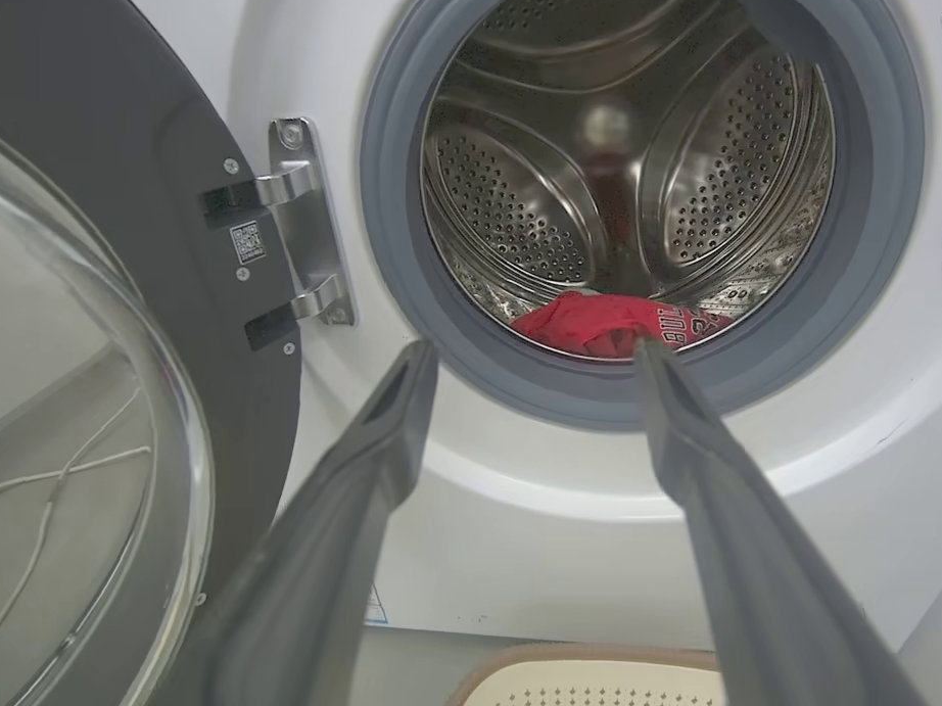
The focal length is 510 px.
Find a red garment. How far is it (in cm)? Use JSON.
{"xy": [586, 324], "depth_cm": 45.3}
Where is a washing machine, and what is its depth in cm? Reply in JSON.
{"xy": [850, 157], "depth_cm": 31.5}
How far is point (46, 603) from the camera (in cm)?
22.7
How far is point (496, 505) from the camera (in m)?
0.429
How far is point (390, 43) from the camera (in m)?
0.281
